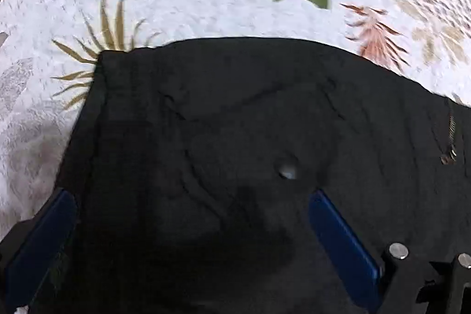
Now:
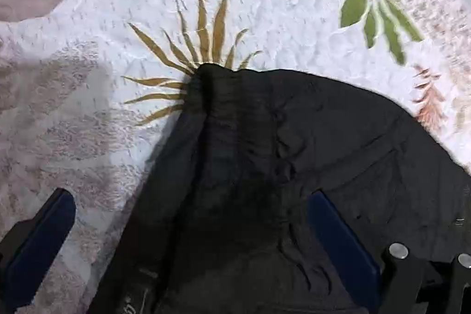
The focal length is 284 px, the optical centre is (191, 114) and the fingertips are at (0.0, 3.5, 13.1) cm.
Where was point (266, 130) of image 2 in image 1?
[155, 90]
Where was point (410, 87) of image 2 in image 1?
[343, 27]
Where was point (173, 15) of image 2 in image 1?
[82, 25]
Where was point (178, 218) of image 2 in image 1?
[92, 172]
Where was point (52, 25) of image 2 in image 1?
[2, 54]
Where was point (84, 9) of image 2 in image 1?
[22, 38]
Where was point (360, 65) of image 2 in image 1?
[269, 19]
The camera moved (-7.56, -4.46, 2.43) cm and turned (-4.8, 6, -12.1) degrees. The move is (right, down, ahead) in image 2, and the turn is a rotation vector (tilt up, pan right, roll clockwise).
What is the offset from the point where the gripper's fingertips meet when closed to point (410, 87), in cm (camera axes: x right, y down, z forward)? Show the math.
In image 1: (343, 27)
Lens distortion: too large to triangulate
Estimated depth ≈ 20.8 cm
Right of the camera ≈ 20.6 cm
Down from the camera ≈ -2.5 cm
From the fingertips = (right, down, depth) - fingertips = (20.6, -2.5, 20.8) - (0.0, 3.5, 13.1) = (20.6, -6.0, 7.7) cm
Between the fingers? no
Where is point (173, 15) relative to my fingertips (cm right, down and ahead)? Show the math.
In image 1: (82, 25)
Lens distortion: too large to triangulate
Estimated depth ≈ 16.2 cm
Right of the camera ≈ -1.1 cm
Down from the camera ≈ -5.9 cm
From the fingertips = (right, down, depth) - fingertips = (-1.1, -5.9, 16.2) - (0.0, 3.5, 13.1) = (-1.1, -9.4, 3.1) cm
Between the fingers? no
